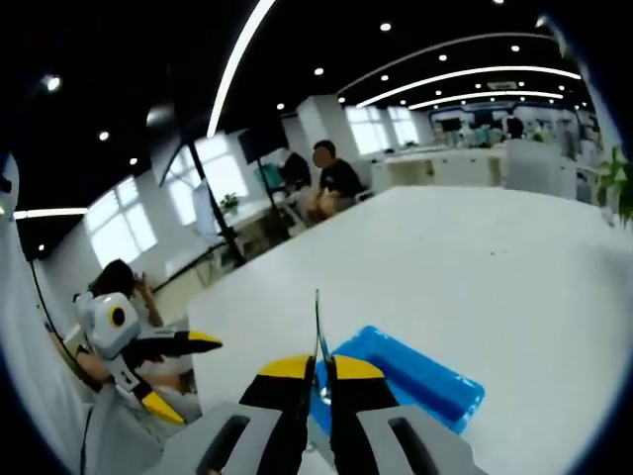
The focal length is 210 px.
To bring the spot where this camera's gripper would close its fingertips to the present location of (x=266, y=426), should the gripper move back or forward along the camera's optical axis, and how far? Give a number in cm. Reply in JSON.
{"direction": "back", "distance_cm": 8.2}

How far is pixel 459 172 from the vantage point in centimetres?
195.5

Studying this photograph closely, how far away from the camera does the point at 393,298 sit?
35.3cm

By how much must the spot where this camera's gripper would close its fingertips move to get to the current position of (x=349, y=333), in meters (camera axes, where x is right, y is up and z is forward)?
(0.044, -0.068, 0.188)

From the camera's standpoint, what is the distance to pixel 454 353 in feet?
0.685

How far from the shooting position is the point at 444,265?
0.376m

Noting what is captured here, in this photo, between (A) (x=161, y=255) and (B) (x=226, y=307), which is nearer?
(B) (x=226, y=307)

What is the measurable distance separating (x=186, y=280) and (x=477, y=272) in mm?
3833

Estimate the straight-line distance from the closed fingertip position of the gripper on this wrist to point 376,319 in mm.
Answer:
222

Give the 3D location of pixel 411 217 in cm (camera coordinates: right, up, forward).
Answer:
(31.5, 12.1, 65.6)

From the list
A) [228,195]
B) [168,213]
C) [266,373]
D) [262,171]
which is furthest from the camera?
[168,213]

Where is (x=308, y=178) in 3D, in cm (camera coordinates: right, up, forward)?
(-13.3, 88.7, 239.4)

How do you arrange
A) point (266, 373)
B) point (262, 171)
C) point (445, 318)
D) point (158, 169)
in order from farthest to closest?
1. point (262, 171)
2. point (158, 169)
3. point (445, 318)
4. point (266, 373)

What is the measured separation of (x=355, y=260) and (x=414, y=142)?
540.8 centimetres

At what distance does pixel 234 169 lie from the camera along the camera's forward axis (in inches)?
141.71

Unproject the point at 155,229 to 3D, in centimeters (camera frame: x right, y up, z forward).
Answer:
(-302.9, 44.0, 299.9)

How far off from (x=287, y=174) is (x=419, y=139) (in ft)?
17.346

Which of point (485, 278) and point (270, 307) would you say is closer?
point (485, 278)

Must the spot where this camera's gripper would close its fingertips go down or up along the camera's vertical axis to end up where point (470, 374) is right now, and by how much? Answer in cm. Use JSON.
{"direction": "down", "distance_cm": 8.6}

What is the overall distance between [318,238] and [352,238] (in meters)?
0.142

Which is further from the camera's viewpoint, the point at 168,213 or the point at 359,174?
the point at 168,213

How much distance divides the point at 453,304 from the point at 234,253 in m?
0.853

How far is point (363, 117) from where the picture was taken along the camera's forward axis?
14.668 ft

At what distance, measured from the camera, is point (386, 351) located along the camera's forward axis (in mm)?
227

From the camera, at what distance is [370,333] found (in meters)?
0.241

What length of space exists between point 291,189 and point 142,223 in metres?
3.004

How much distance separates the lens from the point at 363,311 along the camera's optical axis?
1.151 ft
